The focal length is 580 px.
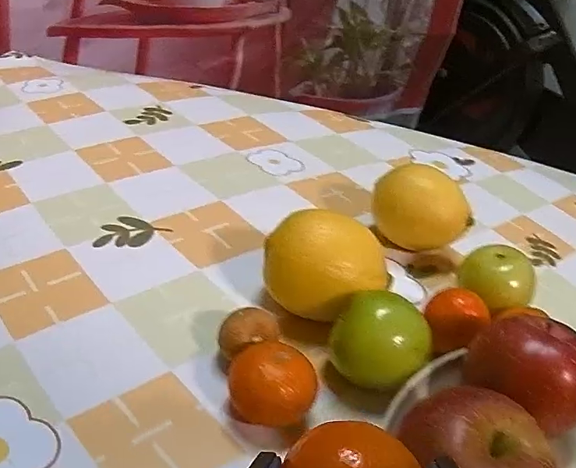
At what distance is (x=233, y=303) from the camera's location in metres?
0.310

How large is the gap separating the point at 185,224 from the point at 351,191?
13.5cm

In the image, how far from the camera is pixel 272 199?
0.407 meters

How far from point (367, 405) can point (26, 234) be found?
22.3 cm

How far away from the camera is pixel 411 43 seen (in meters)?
1.317

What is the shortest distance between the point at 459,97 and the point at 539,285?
1.210m

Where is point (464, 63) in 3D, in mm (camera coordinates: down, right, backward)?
(-462, 451, -1448)

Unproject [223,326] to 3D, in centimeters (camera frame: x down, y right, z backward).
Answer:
(4.2, -3.0, -26.7)

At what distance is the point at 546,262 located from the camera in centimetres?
41.2

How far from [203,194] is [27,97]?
0.759 ft

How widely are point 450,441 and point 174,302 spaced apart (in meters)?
0.172

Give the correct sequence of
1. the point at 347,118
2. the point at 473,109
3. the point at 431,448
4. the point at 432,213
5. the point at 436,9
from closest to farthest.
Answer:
the point at 431,448, the point at 432,213, the point at 347,118, the point at 436,9, the point at 473,109

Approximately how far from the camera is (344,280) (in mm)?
282

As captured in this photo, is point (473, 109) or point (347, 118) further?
point (473, 109)

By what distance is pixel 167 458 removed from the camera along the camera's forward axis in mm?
224

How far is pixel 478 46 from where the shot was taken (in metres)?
1.398

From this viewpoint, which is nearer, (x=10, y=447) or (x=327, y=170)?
(x=10, y=447)

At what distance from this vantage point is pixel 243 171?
17.06 inches

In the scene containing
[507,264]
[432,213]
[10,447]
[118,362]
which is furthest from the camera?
[432,213]

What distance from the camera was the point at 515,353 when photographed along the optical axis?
22.8 centimetres

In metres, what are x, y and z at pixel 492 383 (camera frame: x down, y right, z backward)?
(0.062, 0.086, -0.231)

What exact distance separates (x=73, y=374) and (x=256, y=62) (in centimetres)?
92.1

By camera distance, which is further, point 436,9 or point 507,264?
point 436,9
